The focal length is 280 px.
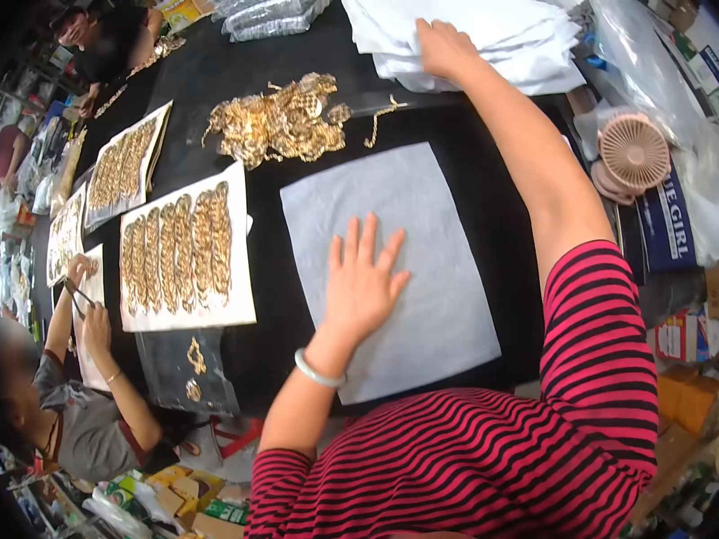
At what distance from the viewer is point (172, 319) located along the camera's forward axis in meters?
0.441

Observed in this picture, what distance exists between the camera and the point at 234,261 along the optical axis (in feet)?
1.378

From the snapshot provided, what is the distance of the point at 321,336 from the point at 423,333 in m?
0.141

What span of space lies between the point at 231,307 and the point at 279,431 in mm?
214

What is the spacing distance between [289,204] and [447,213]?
24.4cm

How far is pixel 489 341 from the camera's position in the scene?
359 millimetres

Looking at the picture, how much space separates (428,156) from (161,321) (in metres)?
0.580

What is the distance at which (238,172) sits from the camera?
0.433 meters

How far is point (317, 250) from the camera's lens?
0.406 m

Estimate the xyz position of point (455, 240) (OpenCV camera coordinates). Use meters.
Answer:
(0.138, -0.042, 0.383)

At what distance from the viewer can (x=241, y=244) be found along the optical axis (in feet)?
1.365

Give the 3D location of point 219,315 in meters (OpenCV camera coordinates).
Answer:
(-0.237, 0.077, 0.419)

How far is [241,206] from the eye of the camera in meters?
0.422

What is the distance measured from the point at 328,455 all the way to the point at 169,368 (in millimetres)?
383

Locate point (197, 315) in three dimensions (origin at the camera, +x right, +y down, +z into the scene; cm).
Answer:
(-29.3, 8.1, 43.2)

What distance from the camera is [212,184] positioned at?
1.477 ft

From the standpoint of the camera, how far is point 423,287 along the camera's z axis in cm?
38.2

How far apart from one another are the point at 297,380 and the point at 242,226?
25.4cm
